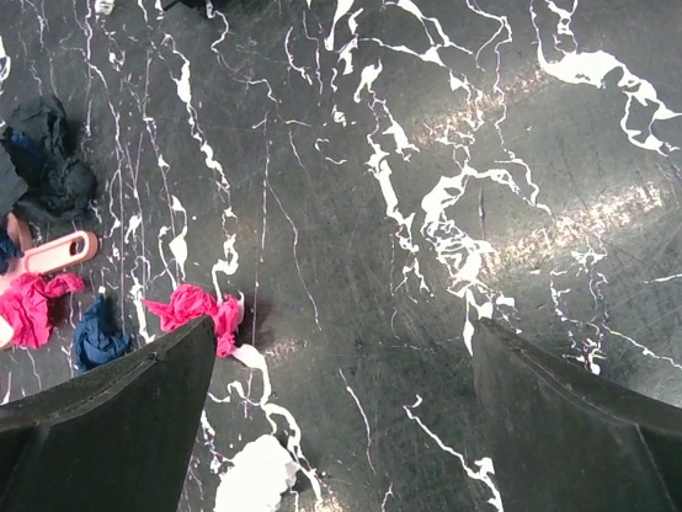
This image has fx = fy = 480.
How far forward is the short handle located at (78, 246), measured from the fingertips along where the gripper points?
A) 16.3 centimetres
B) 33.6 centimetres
A) 16.3 centimetres
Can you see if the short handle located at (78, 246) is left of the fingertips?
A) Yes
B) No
A) Yes
